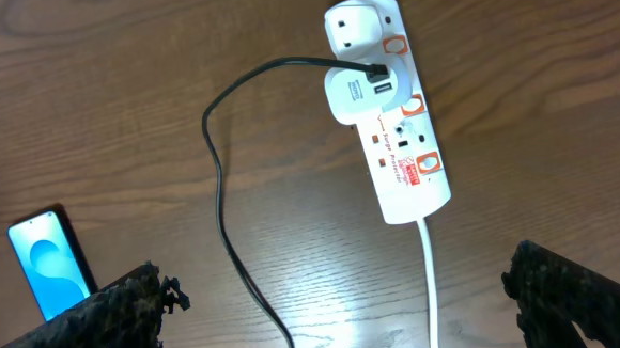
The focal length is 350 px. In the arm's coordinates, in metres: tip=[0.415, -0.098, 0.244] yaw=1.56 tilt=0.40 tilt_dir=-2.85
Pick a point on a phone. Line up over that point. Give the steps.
Phone: pixel (42, 235)
Spot straight below the gripper: (355, 180)
Gap right in the picture ≈ -0.351 m
Gap up in the picture ≈ -0.071 m
Picture right, in the arm's axes = (cos(yaw), sin(yaw)) = (cos(1.56), sin(1.56)) = (0.011, 1.000)
Picture up, in the arm's axes = (-sin(yaw), cos(yaw)) = (-1.000, 0.011)
Move = gap right · picture right + gap up · picture up = -0.351 · (0.011, 1.000) + (-0.071) · (-1.000, 0.011) = (0.067, -0.352) m
New position = tip + move = (0.415, -0.098) + (0.067, -0.352) = (0.482, -0.450) m
Length of the move = √(0.067² + (-0.352)²) = 0.358 m
Lined up before the move (within 0.02 m)? 0.358 ≥ 0.02, so no
